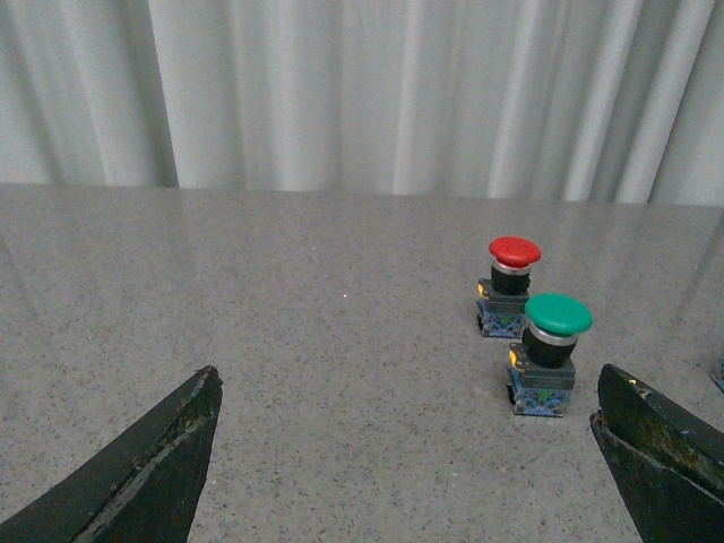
Question: How far forward of the tool tip is the green button at pixel <557, 313>, along the tool axis (cm)? Number only.
Answer: 13.7

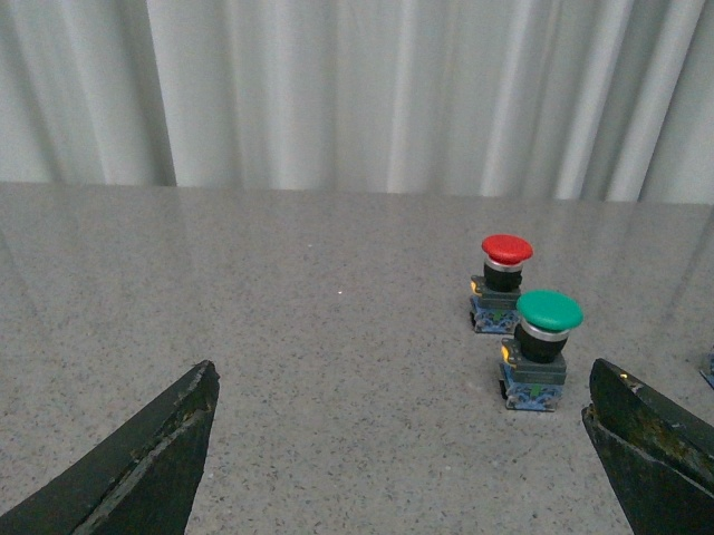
Question: How far forward of the tool tip is the red button at pixel <507, 250>, along the tool axis (cm)? Number only.
Answer: 22.3

